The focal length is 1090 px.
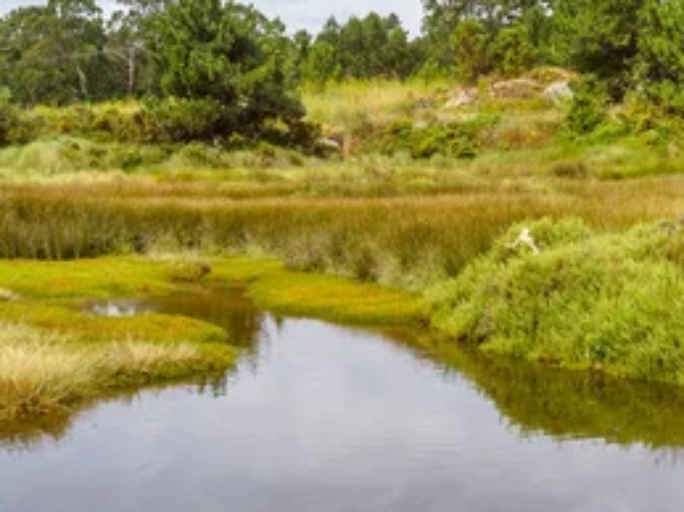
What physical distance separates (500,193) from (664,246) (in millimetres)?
14651

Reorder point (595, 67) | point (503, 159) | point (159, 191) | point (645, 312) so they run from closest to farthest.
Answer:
point (645, 312), point (159, 191), point (503, 159), point (595, 67)

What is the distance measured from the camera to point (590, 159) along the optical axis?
144 feet

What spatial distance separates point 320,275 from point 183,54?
2806cm

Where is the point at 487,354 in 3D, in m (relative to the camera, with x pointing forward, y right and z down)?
(16.67, 2.19, 1.50)

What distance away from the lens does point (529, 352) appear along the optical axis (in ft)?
53.4

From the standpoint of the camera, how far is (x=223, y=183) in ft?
131

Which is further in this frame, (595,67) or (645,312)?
(595,67)

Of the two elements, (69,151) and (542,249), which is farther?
(69,151)

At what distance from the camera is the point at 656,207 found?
2396 centimetres

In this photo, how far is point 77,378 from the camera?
13670mm

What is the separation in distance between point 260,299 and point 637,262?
25.9 ft

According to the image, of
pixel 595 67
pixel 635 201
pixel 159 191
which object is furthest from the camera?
pixel 595 67

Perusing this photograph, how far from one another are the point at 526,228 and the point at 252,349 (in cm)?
561

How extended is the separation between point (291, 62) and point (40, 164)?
13178 mm

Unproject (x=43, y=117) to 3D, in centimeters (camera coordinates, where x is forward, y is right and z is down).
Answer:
(5847, -1617, -751)

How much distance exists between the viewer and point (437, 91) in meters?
66.9

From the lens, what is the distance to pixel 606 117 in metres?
54.1

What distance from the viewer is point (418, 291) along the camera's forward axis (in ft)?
71.4

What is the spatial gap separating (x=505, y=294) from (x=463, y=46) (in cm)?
5370

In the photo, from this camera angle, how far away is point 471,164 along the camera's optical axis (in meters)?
44.8

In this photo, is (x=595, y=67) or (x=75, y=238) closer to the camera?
(x=75, y=238)

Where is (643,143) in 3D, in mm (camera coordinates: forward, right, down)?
(48307, 13137, -4917)
